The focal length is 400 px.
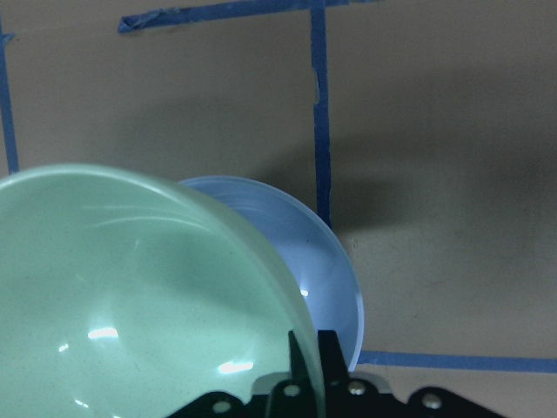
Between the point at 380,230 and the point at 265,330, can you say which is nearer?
the point at 265,330

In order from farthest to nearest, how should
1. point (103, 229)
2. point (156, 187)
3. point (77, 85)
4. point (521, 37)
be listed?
point (77, 85)
point (521, 37)
point (103, 229)
point (156, 187)

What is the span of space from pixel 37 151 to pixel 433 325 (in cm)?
30.1

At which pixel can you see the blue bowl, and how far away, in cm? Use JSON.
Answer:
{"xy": [318, 262], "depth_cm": 24.6}

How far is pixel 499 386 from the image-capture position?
0.257 meters

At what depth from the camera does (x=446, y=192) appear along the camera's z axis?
0.247 meters

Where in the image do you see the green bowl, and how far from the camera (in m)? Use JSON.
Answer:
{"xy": [131, 305], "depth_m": 0.180}

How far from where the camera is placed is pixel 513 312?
9.82 inches

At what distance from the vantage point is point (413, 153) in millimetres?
247

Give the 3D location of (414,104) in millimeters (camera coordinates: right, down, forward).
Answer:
(81, -64, 243)

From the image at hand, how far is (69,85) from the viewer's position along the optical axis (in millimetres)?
282

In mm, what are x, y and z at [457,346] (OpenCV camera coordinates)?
(113, 87, 258)

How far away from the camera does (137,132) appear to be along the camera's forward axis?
277mm

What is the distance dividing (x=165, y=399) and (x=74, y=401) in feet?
0.127

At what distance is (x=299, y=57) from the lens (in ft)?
0.825

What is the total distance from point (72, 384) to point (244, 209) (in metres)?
0.123

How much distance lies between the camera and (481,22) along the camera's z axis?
0.756 ft

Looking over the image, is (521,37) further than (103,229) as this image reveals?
Yes

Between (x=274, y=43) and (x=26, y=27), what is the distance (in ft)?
0.587
